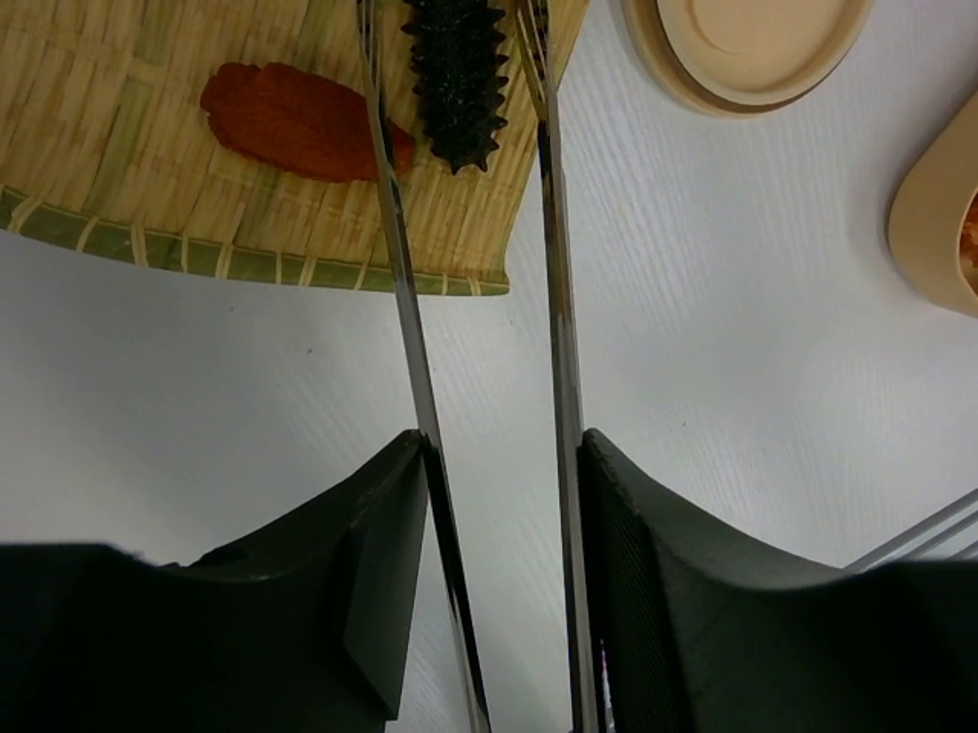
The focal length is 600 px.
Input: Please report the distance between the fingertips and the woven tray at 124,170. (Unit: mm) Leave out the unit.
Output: 151
